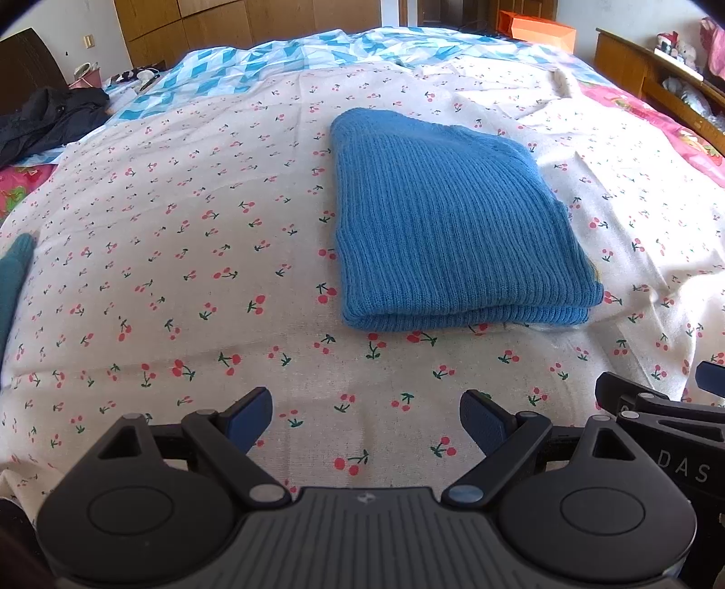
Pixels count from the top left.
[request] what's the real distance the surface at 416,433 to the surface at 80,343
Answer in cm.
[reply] roughly 26.3 cm
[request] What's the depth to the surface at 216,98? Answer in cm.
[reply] roughly 50.3 cm
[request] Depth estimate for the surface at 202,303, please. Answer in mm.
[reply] roughly 216 mm
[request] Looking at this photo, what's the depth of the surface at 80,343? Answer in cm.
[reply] roughly 20.2 cm
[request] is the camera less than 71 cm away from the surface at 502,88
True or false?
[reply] true
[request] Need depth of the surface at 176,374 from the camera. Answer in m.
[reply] roughly 0.194 m
